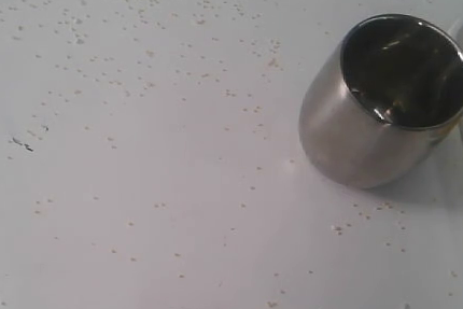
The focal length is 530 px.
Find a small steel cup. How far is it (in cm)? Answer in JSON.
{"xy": [393, 89], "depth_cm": 29.5}
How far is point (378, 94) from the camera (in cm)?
30.0
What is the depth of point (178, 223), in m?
0.292
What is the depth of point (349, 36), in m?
0.257
